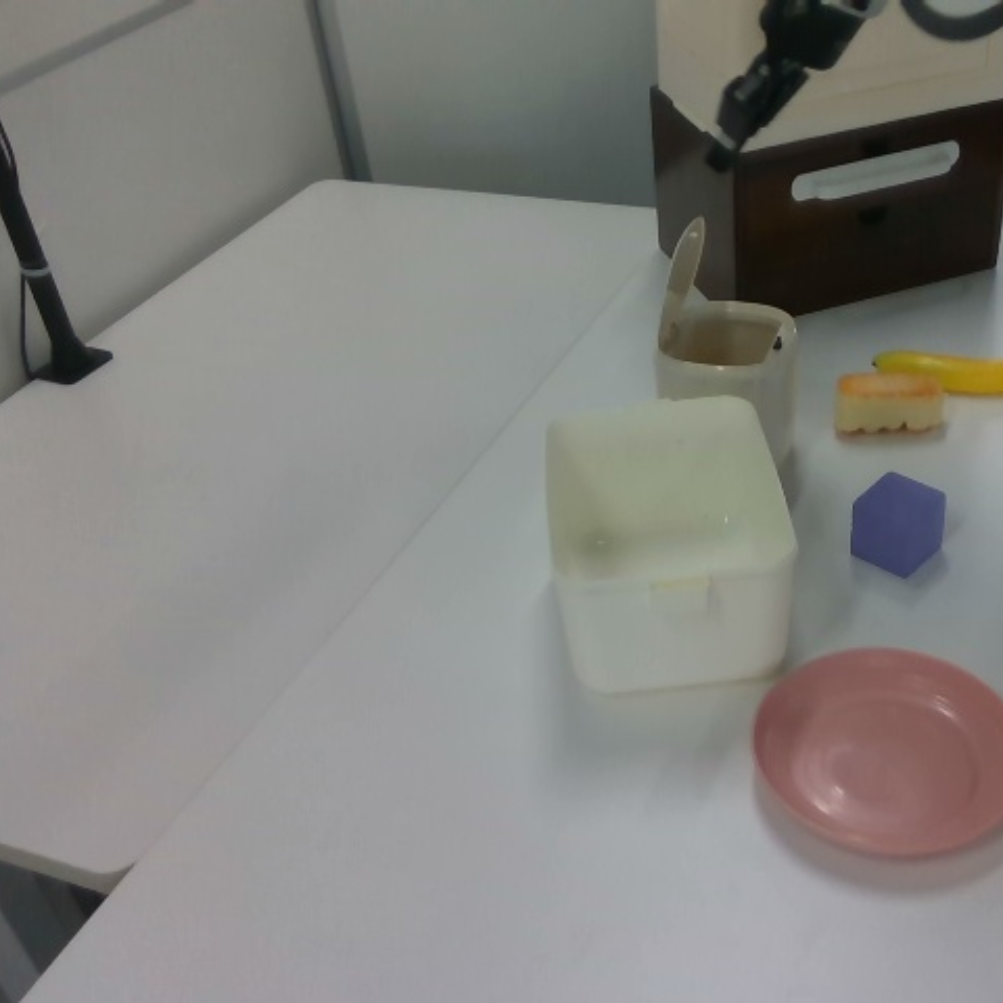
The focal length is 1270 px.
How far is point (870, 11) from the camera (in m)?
0.981
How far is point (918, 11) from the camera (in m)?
0.871
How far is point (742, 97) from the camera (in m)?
1.018
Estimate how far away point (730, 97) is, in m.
1.021
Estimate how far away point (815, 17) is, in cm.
98.4
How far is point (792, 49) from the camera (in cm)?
100.4
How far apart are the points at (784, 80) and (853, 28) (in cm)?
7.0
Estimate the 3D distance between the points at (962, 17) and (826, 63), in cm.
18.1
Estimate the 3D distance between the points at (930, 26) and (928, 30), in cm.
0.8
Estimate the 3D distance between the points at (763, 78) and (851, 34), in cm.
7.6
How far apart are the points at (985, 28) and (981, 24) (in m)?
0.005
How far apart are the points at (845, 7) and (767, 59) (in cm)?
7.5
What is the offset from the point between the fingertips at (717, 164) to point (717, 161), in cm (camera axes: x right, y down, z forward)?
-0.1, 0.2, -1.6
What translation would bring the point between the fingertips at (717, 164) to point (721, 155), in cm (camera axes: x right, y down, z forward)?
0.2, -0.2, -2.1
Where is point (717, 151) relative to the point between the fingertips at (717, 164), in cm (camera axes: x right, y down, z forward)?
-0.1, -0.5, -2.1
